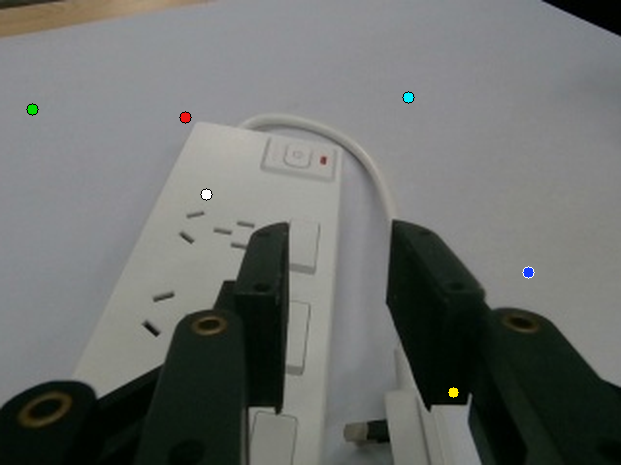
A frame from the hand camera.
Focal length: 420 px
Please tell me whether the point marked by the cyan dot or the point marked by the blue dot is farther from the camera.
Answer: the point marked by the cyan dot
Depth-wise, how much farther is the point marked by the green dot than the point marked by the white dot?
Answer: about 6.1 cm
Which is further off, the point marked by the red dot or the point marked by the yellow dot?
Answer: the point marked by the red dot
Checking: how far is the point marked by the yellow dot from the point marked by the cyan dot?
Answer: about 28.8 cm
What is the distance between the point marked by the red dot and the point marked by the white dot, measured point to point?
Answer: about 10.2 cm
